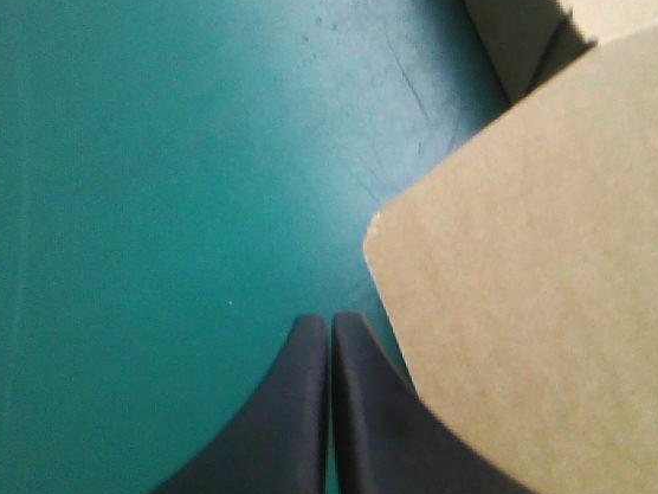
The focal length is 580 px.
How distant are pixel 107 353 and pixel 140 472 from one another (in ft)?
0.180

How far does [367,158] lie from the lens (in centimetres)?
28.1

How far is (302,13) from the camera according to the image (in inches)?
11.72

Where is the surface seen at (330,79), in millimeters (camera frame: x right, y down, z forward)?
(1, -84, 290)

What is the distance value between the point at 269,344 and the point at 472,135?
0.136 m

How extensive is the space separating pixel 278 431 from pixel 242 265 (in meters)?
0.206

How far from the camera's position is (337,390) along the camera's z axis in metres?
0.098

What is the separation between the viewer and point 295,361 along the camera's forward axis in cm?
9.6

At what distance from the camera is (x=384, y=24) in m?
0.291

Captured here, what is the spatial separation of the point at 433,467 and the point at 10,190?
297 millimetres

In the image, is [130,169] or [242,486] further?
[130,169]

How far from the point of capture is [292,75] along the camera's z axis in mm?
293

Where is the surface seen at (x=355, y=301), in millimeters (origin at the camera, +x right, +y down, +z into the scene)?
(12, 25, 270)

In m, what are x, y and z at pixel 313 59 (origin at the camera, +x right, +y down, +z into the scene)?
(-0.008, -0.096, 0.293)

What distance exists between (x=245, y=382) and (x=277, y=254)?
6.0 centimetres

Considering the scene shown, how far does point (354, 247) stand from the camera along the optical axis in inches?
10.81

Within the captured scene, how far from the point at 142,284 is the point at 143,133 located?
0.256 feet

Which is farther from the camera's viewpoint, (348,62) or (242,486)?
(348,62)

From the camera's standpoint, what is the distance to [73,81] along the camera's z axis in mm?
308

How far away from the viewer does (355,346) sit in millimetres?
102

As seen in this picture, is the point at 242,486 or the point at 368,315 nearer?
the point at 242,486
